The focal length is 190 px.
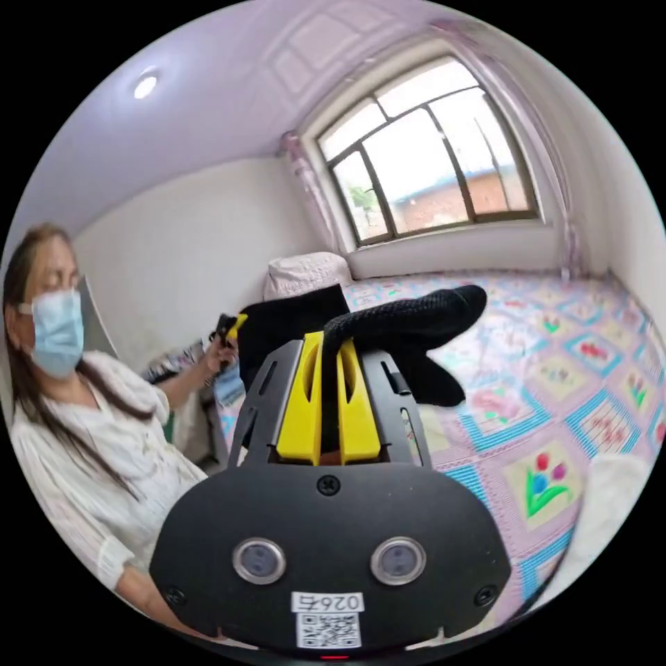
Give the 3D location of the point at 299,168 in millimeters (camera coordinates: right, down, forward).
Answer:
(-477, -2382, 2102)

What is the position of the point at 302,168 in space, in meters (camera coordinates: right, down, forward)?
(-0.435, -2.363, 2.089)

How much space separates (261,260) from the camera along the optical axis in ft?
8.123

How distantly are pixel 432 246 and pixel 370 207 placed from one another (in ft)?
3.391

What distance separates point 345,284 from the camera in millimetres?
2504

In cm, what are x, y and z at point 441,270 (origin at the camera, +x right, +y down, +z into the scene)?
(111.3, -69.6, 176.3)

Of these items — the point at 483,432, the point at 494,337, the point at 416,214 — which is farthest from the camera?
the point at 416,214

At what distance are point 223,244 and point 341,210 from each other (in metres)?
1.703

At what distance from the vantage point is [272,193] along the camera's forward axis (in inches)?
93.34

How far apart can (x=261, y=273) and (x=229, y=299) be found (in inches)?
22.01

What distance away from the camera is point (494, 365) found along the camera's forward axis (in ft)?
1.958

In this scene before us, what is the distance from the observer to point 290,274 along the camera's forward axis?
86.87 inches

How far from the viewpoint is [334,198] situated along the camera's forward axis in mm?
2340

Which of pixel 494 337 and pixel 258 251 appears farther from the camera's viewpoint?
pixel 258 251

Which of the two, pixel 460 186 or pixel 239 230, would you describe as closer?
pixel 460 186

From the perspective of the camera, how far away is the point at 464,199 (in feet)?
4.377

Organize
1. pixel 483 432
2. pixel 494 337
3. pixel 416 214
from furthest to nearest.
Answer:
pixel 416 214
pixel 494 337
pixel 483 432

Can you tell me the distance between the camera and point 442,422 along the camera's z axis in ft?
1.676

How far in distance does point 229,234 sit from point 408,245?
7.443ft

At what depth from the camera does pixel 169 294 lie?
76.40 inches

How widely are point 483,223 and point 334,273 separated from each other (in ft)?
5.991

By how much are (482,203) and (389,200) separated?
3.498 ft

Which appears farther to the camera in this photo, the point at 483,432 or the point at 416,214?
the point at 416,214
